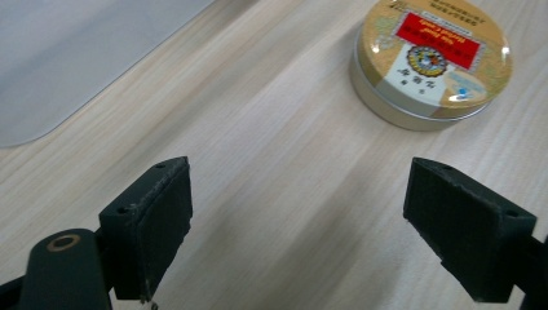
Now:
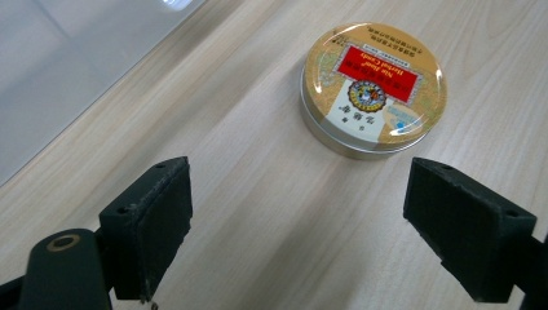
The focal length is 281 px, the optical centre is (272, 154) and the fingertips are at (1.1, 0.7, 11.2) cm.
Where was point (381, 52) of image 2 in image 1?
[441, 19]
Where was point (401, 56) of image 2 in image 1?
[462, 24]
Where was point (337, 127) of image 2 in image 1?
[396, 88]
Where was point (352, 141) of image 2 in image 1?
[410, 105]
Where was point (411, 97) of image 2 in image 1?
[474, 65]
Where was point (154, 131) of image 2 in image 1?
[201, 89]
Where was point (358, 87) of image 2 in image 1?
[417, 52]
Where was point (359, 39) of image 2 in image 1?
[418, 6]
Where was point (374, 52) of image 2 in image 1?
[433, 19]
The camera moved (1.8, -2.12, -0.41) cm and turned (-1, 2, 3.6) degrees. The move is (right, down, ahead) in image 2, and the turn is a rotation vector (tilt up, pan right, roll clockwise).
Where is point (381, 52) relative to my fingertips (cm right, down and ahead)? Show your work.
Same point in image 1: (441, 19)
Lens distortion: small
Without the rotation = (441, 19) rotated by (1, -2, -3.6) degrees = (421, 6)
Disparity in y = 6 - 52 = -46 px
Pixels from centre = 6 - 154 = -148 px
Depth = (focal length × move down - pixels from centre × move ahead) / disparity = (281 × (-2.12) - (-148) × (-0.41)) / (-46) = (-595.72 - 60.68) / (-46) = -656.4 / (-46) = 14.3 cm
Right of the camera = (x - centre x) × depth / focal length = (381 - 272) × 14.3 / 281 = 5.5 cm
Down from the camera = (y - centre y) × depth / focal length = (52 - 154) × 14.3 / 281 = -5.2 cm
From the fingertips = (right, down, depth) - fingertips = (5.5, -5.2, 14.3) - (1.1, 0.7, 11.2) = (4.4, -5.9, 3.1) cm
Between the fingers? no
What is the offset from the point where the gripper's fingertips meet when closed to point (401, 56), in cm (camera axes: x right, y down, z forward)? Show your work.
Same point in image 1: (462, 24)
Lens distortion: small
Without the rotation = (462, 24) rotated by (1, -2, -3.6) degrees = (441, 10)
Disparity in y = 10 - 56 = -46 px
Pixels from centre = 10 - 154 = -144 px
Depth = (focal length × move down - pixels from centre × move ahead) / disparity = (281 × (-2.12) - (-144) × (-0.41)) / (-46) = (-595.72 - 59.04) / (-46) = -654.76 / (-46) = 14.2 cm
Right of the camera = (x - centre x) × depth / focal length = (401 - 272) × 14.2 / 281 = 6.5 cm
Down from the camera = (y - centre y) × depth / focal length = (56 - 154) × 14.2 / 281 = -5.0 cm
From the fingertips = (right, down, depth) - fingertips = (6.5, -5.0, 14.2) - (1.1, 0.7, 11.2) = (5.4, -5.7, 3.0) cm
Between the fingers? no
